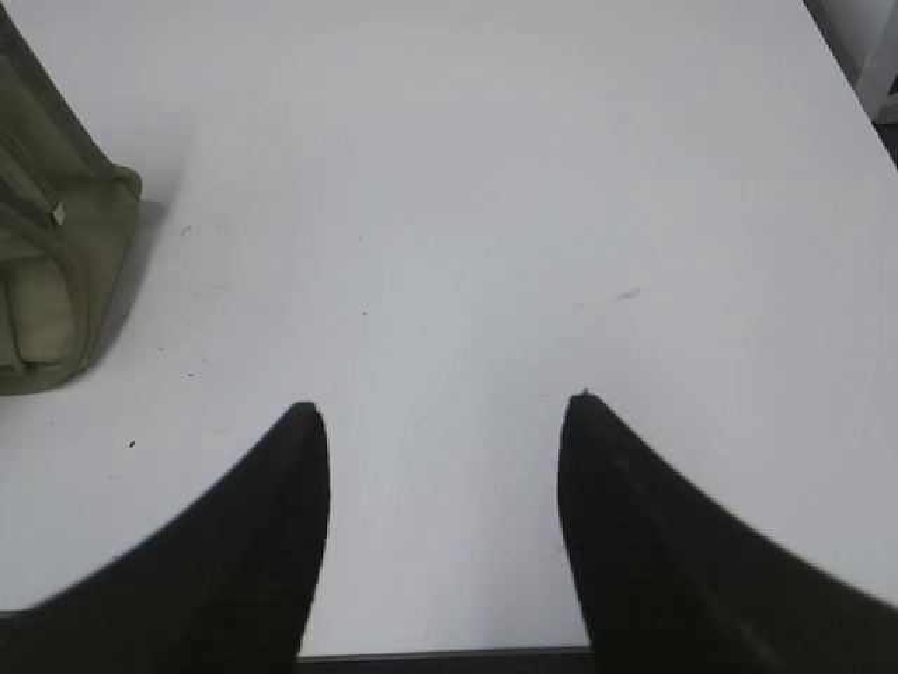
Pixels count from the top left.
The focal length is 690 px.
<question>In this picture, how far from the camera is the yellow bag at pixel (56, 268)? Use centimetres. Answer in a sentence.</question>
<answer>The camera is 38.8 cm from the yellow bag at pixel (56, 268).</answer>
<question>For the next grasp on the yellow bag at pixel (56, 268), shift left or shift right? Tell me briefly.</question>
<answer>Going by the photo, left.</answer>
